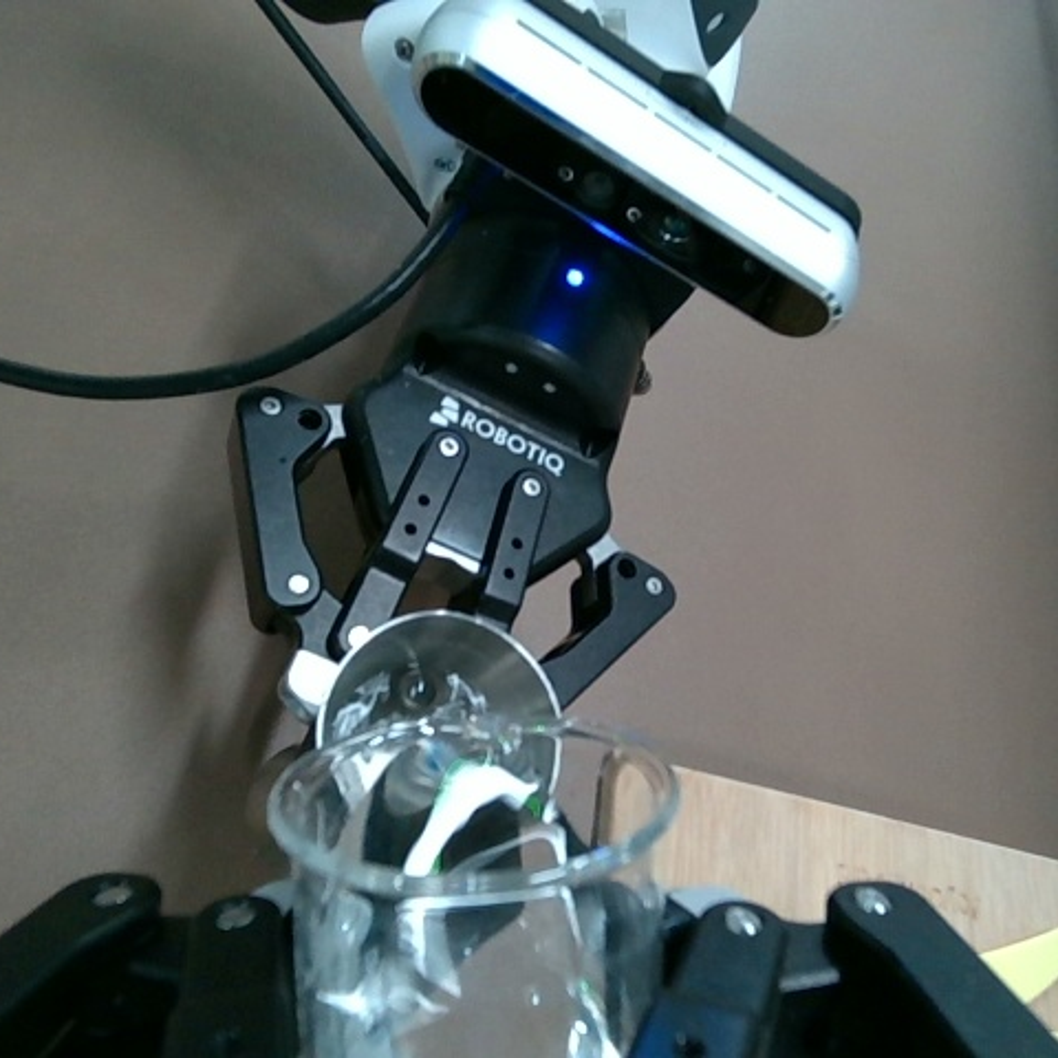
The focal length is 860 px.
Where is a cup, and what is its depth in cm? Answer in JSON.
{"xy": [481, 902], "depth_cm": 10.7}
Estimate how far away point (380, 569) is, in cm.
19.2
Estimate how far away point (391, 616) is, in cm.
19.0
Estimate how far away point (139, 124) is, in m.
0.348
